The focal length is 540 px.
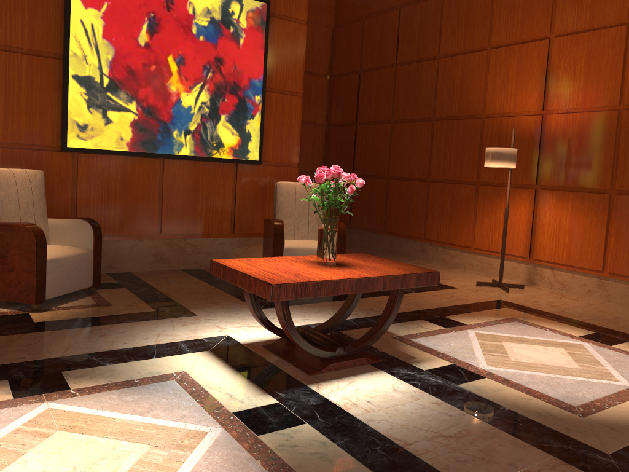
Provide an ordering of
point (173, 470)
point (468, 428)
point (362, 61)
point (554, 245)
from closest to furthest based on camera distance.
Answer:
point (173, 470), point (468, 428), point (554, 245), point (362, 61)

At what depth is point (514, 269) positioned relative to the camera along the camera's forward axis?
618 cm

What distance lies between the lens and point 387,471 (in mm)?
2003

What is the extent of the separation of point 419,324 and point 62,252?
273 cm

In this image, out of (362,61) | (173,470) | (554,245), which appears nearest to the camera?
(173,470)

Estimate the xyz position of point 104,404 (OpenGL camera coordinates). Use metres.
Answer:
(-0.93, -0.84, -2.41)

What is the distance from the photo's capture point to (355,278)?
2894mm

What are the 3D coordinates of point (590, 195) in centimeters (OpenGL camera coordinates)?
(274, 18, -541)

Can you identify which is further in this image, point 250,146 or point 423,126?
point 423,126

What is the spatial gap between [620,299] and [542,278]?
2.72ft

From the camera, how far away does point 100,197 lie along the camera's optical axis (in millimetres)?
5061

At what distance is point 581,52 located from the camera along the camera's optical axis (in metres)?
5.50

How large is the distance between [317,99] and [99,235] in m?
5.27

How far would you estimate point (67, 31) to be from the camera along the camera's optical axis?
4704 mm

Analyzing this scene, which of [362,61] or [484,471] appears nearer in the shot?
[484,471]

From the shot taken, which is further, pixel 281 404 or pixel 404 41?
pixel 404 41

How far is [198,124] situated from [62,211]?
152 centimetres

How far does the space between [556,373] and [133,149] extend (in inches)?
157

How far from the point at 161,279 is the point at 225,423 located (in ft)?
9.79

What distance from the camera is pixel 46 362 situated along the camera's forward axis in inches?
112

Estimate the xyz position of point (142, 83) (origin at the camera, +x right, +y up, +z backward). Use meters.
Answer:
(-1.62, 1.22, -5.11)

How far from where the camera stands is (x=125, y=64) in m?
5.01

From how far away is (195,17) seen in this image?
210 inches
